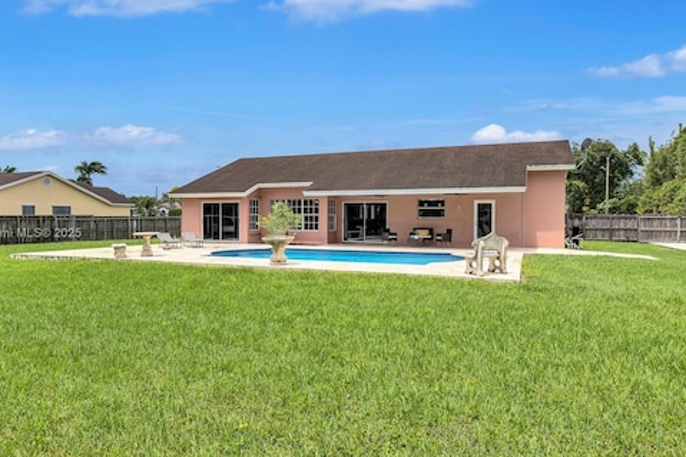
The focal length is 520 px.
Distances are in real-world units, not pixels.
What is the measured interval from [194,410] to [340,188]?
1815 centimetres

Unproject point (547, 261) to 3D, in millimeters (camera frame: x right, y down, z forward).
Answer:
(5717, 924, 14384)

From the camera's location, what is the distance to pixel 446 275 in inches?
435

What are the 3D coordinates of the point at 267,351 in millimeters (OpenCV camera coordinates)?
(-813, 1325, 5602)

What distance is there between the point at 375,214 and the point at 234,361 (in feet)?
63.7

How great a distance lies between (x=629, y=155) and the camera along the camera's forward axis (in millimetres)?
47616

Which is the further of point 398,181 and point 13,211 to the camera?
point 13,211

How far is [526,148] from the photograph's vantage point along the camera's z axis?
891 inches

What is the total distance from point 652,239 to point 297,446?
31.2 m

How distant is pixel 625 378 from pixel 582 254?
1372 centimetres

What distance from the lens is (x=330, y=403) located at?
4117 millimetres

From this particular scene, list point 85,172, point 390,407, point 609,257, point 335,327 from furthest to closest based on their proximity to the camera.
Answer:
point 85,172, point 609,257, point 335,327, point 390,407

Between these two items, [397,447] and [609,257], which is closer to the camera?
[397,447]

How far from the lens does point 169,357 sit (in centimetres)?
542

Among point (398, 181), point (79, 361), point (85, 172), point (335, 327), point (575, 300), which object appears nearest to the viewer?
point (79, 361)

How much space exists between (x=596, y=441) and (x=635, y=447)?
0.76 ft

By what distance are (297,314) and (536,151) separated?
1752 centimetres

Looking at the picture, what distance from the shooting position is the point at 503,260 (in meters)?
11.6

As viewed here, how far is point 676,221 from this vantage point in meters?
28.7

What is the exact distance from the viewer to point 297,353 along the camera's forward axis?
551cm

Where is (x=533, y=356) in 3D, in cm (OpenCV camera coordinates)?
(196, 131, 528)

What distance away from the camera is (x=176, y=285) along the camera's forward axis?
1035 cm

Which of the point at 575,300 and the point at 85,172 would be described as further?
the point at 85,172
